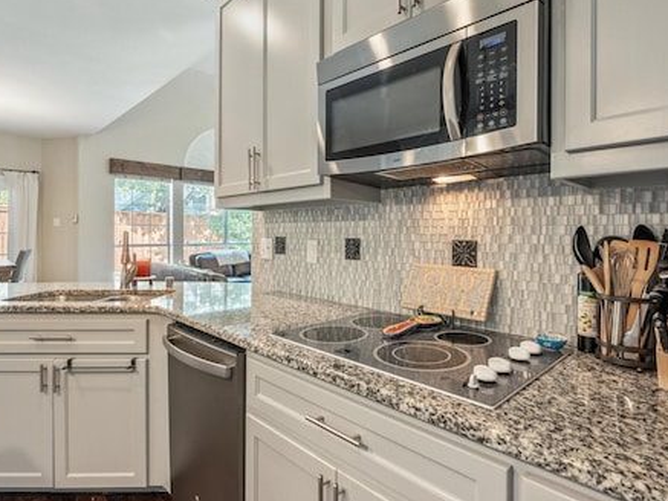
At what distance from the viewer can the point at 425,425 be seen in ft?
2.66

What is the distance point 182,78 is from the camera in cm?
651

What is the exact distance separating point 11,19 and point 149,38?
83cm

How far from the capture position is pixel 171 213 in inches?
261

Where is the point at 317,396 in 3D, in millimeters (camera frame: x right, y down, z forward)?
(-39, 356, 1055)

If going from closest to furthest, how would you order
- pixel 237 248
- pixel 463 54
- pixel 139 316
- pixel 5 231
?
pixel 463 54 < pixel 139 316 < pixel 5 231 < pixel 237 248

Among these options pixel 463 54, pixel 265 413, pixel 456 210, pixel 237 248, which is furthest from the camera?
pixel 237 248

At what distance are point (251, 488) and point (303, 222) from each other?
116 cm

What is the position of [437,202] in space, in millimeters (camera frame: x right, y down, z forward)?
(376, -174, 1526)

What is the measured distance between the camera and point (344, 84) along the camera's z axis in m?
1.37

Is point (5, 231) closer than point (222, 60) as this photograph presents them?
No

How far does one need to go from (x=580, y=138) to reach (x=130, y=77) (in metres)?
4.11

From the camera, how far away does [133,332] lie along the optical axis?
1.85 metres

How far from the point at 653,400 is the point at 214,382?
1191 millimetres

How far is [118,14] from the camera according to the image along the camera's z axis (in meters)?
2.84

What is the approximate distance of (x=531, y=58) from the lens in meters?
0.93

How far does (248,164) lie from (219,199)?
0.33m

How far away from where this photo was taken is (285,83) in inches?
65.7

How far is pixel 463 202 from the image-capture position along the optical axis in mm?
1448

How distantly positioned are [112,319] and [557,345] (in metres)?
1.69

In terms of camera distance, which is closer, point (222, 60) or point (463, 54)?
point (463, 54)

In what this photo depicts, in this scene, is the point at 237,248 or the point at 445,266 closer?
the point at 445,266

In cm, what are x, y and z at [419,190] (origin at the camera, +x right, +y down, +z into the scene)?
(32, -23, 159)
